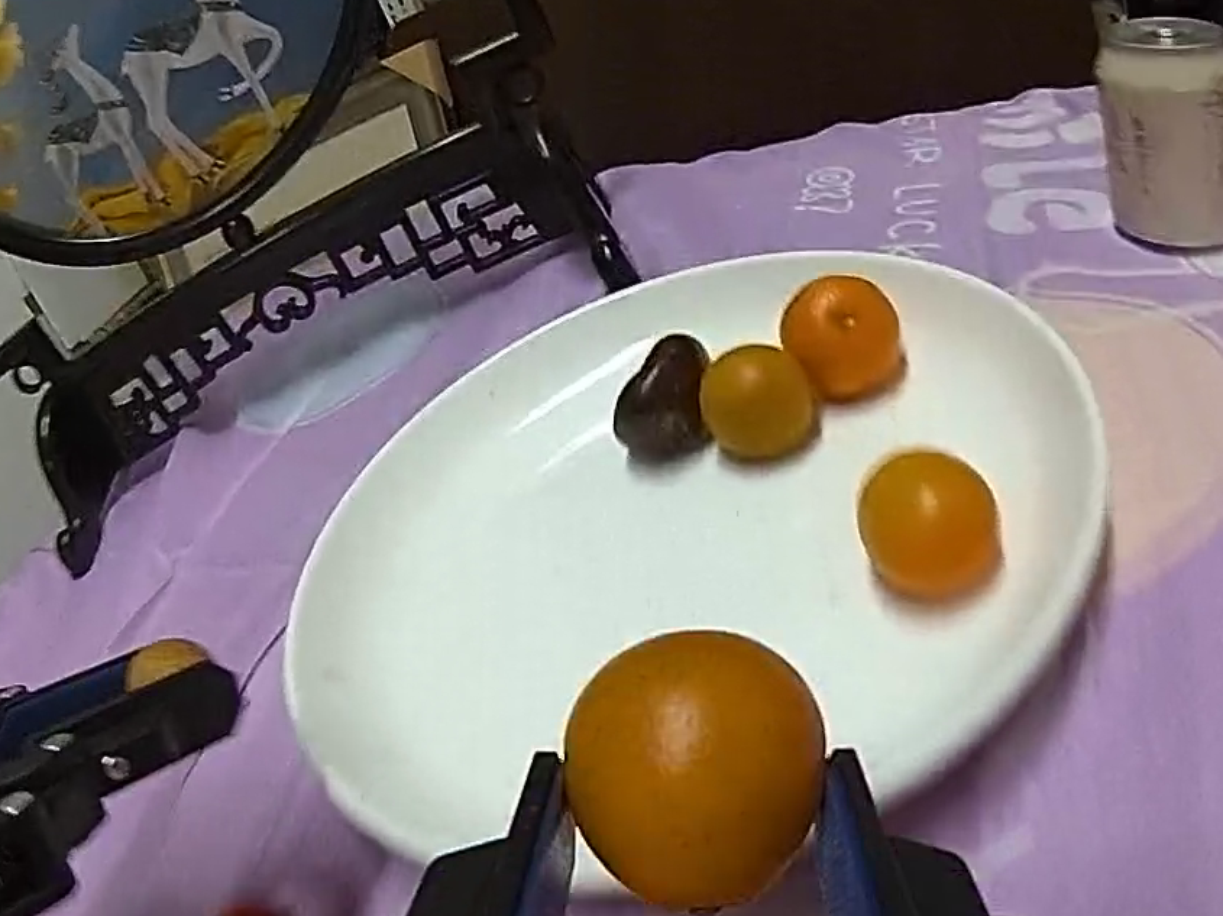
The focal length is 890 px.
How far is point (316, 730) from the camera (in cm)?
23.3
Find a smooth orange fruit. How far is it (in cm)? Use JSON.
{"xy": [693, 747], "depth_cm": 10.7}
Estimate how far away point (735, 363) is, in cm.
28.1
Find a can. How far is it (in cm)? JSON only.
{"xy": [1175, 120], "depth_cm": 27.8}
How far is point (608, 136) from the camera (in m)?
1.087
